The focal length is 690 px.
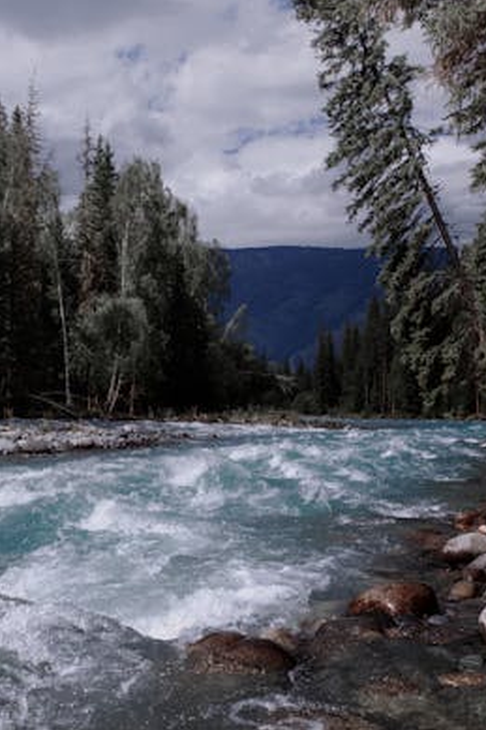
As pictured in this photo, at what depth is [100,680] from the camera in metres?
4.46

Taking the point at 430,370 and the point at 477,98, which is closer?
the point at 477,98

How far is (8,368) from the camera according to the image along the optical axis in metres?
35.4

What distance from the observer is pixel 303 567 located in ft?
24.8

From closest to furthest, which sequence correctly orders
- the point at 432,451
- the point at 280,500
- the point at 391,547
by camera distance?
the point at 391,547 < the point at 280,500 < the point at 432,451

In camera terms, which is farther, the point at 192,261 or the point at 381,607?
the point at 192,261

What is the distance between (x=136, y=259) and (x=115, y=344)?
5050 mm

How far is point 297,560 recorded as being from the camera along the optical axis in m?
7.88

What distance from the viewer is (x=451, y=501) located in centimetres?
1190

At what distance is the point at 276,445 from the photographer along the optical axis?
64.9 feet

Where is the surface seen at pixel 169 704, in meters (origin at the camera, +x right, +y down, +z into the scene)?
(-0.47, 2.18, 4.18)

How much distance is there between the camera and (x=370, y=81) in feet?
83.0

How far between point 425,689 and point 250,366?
47173 millimetres

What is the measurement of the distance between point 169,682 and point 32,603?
1.90 meters

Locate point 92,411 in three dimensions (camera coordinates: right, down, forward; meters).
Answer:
(-7.84, 2.53, 35.38)

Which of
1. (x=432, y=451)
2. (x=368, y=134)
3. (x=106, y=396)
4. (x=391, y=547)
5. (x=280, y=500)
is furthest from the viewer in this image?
(x=106, y=396)

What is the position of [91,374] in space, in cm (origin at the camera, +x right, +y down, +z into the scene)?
(-822, 62, 3685)

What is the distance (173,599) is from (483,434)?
71.1ft

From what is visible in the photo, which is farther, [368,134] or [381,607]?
[368,134]

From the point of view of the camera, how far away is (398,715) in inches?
163

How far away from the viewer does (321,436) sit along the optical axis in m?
24.6

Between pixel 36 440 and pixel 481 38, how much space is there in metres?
14.7

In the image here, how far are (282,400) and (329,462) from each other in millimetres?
60420
